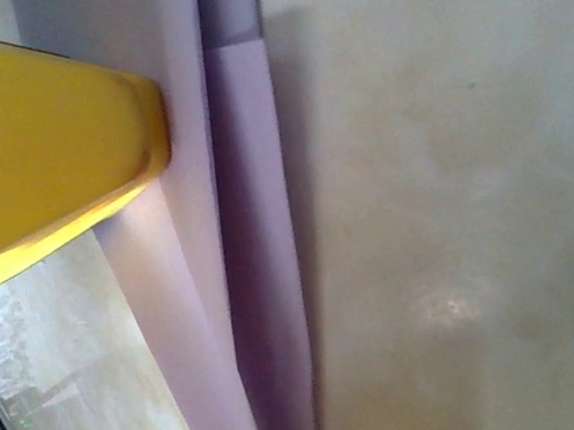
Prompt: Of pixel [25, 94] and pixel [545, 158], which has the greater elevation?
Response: pixel [25, 94]

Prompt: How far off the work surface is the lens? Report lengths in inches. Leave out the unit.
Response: 2.0

